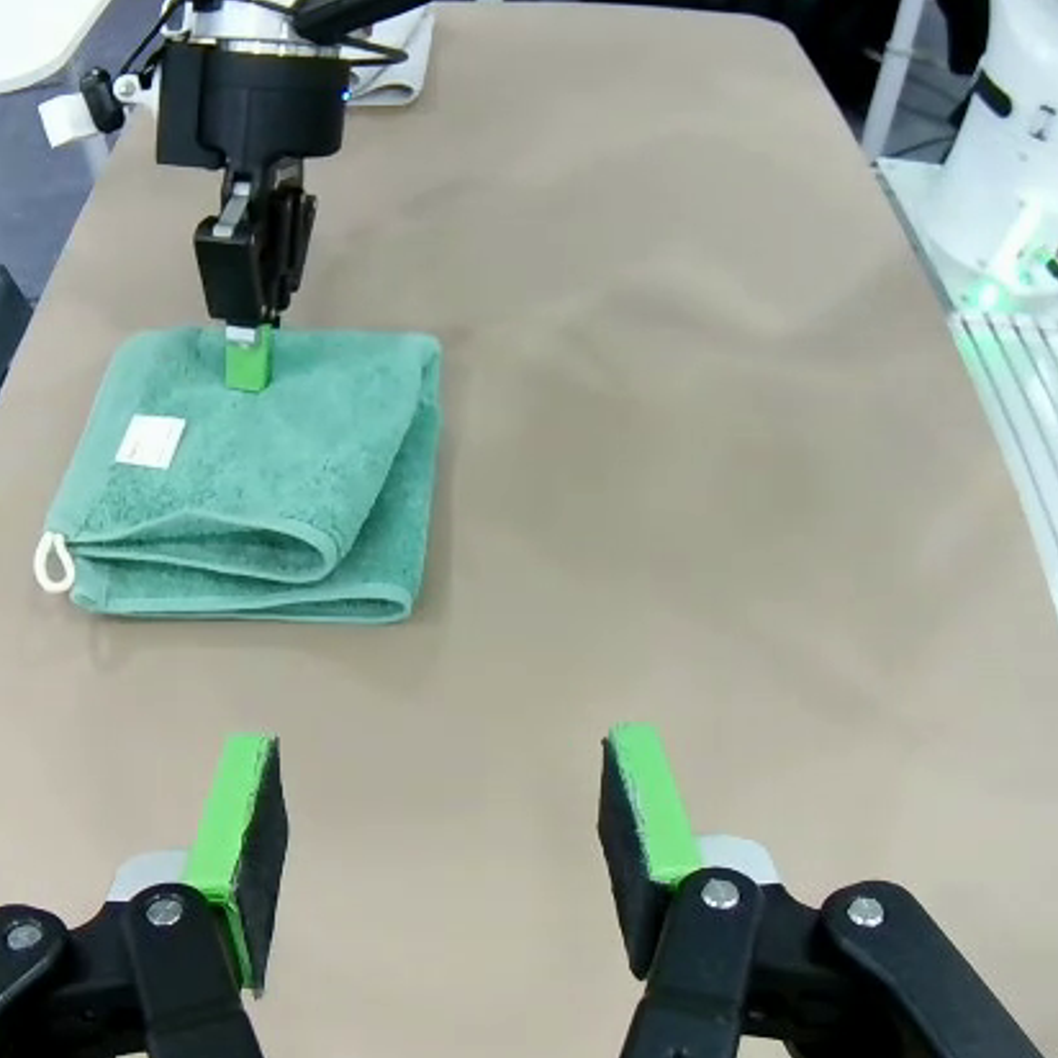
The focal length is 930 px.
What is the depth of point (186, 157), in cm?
42.4
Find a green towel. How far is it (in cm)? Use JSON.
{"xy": [286, 512], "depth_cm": 43.0}
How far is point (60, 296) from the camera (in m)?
0.57
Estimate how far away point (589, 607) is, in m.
0.43
